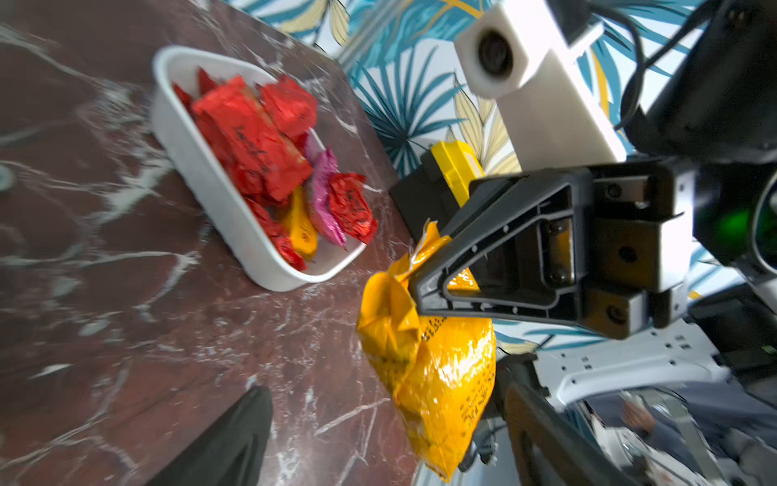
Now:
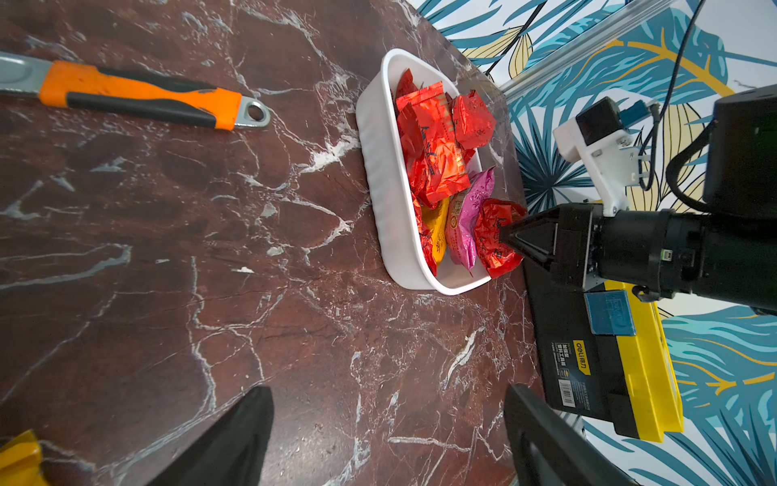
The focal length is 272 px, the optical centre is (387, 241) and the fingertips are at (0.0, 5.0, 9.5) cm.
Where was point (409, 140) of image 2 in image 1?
[220, 148]
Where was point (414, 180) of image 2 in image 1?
[244, 187]
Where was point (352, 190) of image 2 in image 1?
[183, 219]
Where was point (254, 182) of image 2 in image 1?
[23, 262]
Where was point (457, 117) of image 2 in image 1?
[271, 107]
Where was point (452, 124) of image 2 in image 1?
[268, 115]
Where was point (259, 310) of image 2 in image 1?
[96, 402]
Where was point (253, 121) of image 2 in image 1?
out of view
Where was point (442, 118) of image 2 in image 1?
[255, 112]
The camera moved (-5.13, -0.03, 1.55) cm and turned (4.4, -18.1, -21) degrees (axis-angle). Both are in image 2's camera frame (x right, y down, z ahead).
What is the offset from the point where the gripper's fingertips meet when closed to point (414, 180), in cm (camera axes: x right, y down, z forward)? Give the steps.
In image 1: (244, 187)
Lens distortion: small
Without the rotation = (244, 187) rotated by (-4.4, 18.1, 21) degrees = (362, 184)
Disparity in x = 362 − 414 = -52 px
Pixels from centre = 362 − 387 = -25 px
Depth = (focal length × move right − pixels from centre × move ahead) ÷ disparity = (272 × (-5.13) − (-25) × 1.55) ÷ (-52) = (-1395.36 − (-38.75)) ÷ (-52) = -1356.61 ÷ (-52) = 26.1 cm
Right of the camera ≈ 2.6 cm
Down from the camera ≈ -5.5 cm
From the fingertips = (right, down, depth) − fingertips = (2.6, -5.5, 26.1) − (0.0, 5.0, 9.5) = (2.6, -10.5, 16.6) cm
Would closing now pinch that exact spot? no
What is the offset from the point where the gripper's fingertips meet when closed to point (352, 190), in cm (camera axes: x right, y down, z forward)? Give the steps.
In image 1: (183, 219)
Lens distortion: small
Without the rotation = (183, 219) rotated by (-4.4, 18.1, 21) degrees = (308, 195)
Disparity in x = 308 − 352 = -44 px
Pixels from centre = 308 − 387 = -79 px
Depth = (focal length × move right − pixels from centre × move ahead) ÷ disparity = (272 × (-5.13) − (-79) × 1.55) ÷ (-44) = (-1395.36 − (-122.45)) ÷ (-44) = -1272.91 ÷ (-44) = 28.9 cm
Right of the camera ≈ -3.8 cm
Down from the camera ≈ -5.1 cm
From the fingertips = (right, down, depth) − fingertips = (-3.8, -5.1, 28.9) − (0.0, 5.0, 9.5) = (-3.8, -10.1, 19.4) cm
Would closing now pinch that exact spot? no
